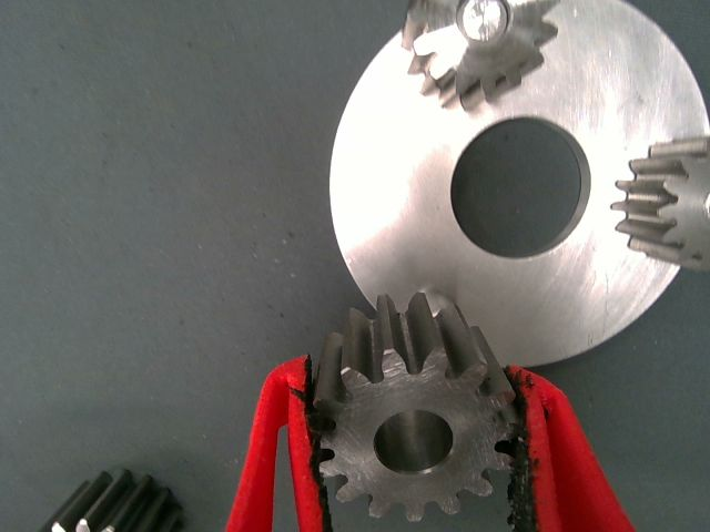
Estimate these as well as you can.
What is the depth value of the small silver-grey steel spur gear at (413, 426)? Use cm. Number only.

8.8

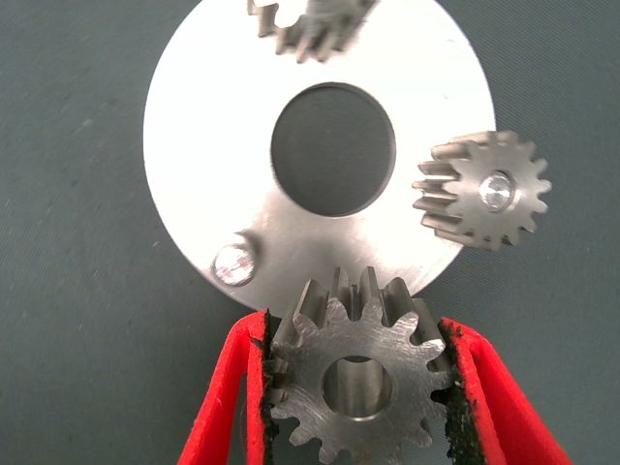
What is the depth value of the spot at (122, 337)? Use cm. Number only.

15.2

